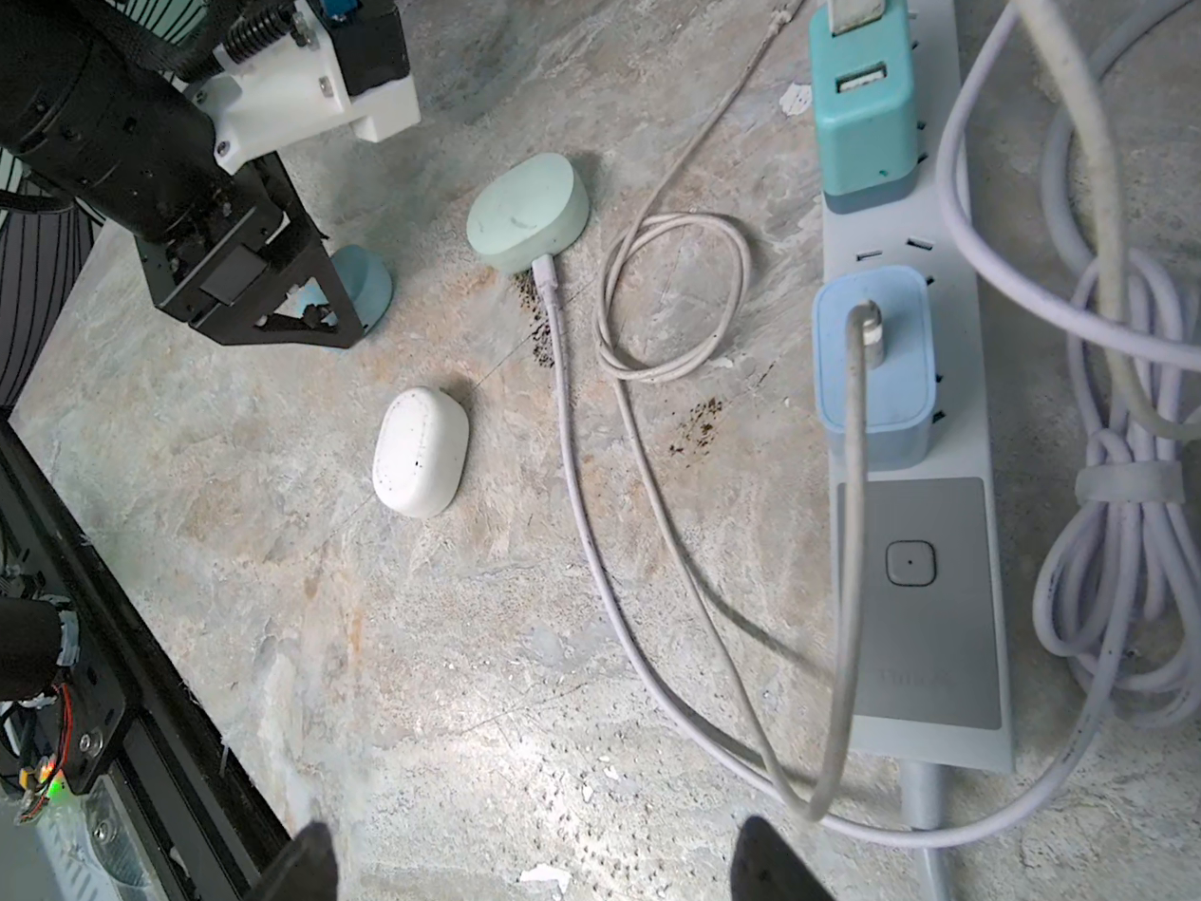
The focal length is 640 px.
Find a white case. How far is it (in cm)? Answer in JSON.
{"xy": [418, 452], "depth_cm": 29.7}
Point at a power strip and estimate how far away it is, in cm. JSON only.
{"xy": [921, 616], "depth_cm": 18.4}
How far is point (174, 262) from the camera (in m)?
0.271
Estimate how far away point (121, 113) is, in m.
0.233
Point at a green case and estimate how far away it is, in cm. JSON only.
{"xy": [527, 213], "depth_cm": 29.8}
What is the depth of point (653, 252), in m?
0.291
